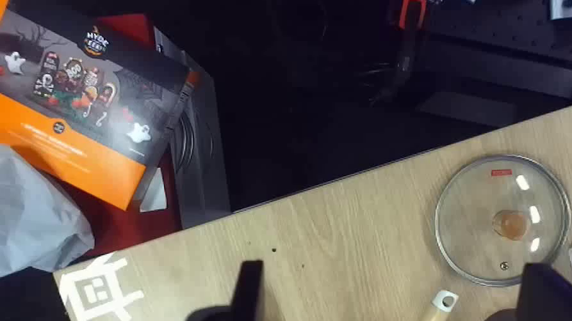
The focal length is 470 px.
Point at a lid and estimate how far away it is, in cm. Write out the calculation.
Pixel: (502, 209)
Opposite edges: (444, 255), (558, 181)
Size in the image = √((558 − 444)² + (255 − 181)²) = 136 px
True size ≈ 17.4 cm
Distance from the camera = focal length × true size / size in the image = 470 × 17.4 / 136 = 60.1 cm
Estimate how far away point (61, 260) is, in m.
0.772
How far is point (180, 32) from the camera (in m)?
1.364
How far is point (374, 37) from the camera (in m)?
0.670
